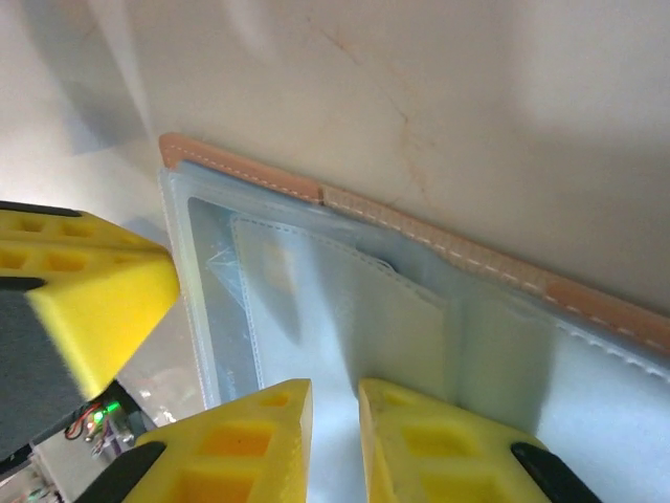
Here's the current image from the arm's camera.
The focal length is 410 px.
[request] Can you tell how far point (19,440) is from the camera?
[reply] about 10.6cm
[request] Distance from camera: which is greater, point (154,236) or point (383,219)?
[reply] point (154,236)
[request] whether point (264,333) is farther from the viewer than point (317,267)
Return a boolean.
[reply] true
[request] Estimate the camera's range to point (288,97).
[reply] about 8.1cm
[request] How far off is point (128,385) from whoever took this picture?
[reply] about 31.6cm
